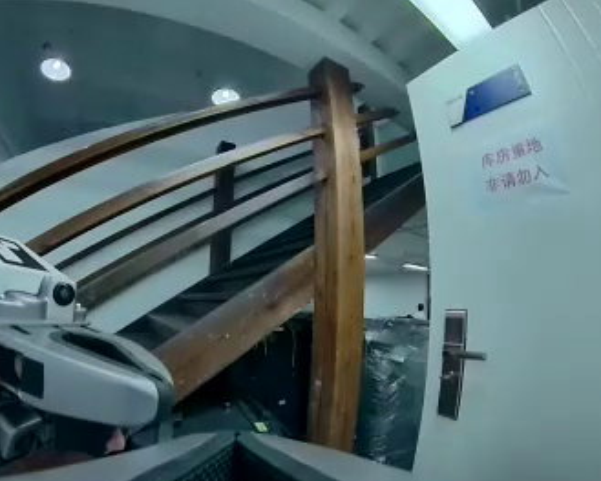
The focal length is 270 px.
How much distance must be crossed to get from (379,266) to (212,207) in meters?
2.891

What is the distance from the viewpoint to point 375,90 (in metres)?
1.636

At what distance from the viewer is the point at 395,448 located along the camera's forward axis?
1.358 metres

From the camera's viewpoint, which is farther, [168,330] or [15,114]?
[15,114]

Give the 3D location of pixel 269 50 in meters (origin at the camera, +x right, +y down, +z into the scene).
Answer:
(-0.122, -0.975, 1.332)

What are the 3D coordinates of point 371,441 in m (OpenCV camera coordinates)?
(0.466, 1.136, 1.353)

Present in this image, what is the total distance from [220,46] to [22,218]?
219.7 centimetres

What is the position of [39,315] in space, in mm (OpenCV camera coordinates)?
(-180, 44, 135)

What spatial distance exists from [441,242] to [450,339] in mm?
316

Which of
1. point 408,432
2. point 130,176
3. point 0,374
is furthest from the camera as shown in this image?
point 130,176

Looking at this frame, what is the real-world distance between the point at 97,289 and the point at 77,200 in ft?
5.725

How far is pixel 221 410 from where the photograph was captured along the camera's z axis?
981mm

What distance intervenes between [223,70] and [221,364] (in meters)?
2.567

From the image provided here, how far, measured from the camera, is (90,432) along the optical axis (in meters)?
0.112

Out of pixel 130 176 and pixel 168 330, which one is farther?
pixel 130 176

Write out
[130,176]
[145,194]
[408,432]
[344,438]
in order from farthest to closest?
[130,176], [408,432], [344,438], [145,194]

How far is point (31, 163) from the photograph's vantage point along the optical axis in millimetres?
1616

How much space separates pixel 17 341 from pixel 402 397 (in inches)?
68.91

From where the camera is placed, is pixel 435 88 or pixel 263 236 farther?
pixel 263 236

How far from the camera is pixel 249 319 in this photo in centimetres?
101.4

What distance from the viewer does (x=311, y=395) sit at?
3.579 feet

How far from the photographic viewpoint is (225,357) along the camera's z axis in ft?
3.033

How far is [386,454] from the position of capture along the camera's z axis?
1.326m
